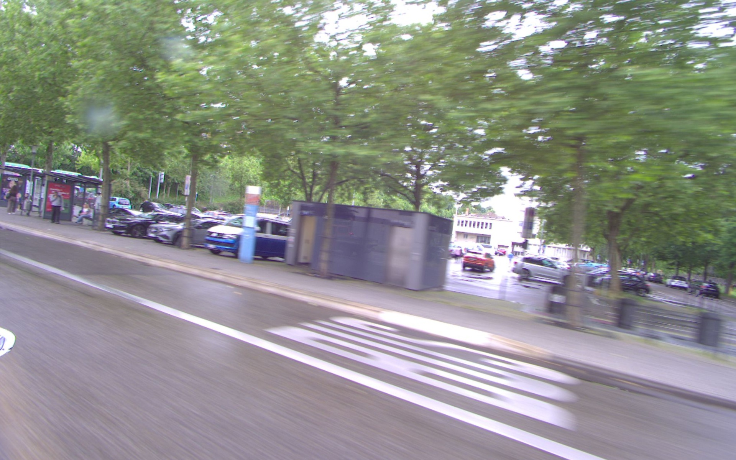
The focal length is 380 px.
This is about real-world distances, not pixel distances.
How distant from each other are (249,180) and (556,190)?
1814 inches

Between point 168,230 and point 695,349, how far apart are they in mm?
19946

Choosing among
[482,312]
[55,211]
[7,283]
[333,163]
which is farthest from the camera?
[55,211]

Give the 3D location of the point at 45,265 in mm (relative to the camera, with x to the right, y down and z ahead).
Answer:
(-7694, 572, 8970)

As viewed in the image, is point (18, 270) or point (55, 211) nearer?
point (18, 270)

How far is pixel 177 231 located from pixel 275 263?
5.36 m

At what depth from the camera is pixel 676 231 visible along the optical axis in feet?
91.0

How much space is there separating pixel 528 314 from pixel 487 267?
62.8ft

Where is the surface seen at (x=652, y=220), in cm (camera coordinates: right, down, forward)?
(2051, -138, 2746)

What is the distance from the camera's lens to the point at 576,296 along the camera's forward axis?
9287 millimetres

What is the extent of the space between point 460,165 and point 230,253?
998 cm

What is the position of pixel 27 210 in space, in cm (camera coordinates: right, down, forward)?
(-2128, -179, 2348)

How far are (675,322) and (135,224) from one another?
2487cm

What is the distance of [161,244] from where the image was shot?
1796cm

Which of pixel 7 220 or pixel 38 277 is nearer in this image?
pixel 38 277

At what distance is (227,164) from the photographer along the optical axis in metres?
53.9

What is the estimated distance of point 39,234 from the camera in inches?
623

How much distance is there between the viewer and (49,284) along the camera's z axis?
6.92 metres

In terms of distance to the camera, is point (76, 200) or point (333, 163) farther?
point (76, 200)

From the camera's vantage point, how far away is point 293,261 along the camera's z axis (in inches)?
619

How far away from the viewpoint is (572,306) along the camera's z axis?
9.31m

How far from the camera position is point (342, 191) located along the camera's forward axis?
3172 cm

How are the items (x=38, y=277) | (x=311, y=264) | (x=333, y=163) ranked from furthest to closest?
(x=311, y=264) > (x=333, y=163) > (x=38, y=277)
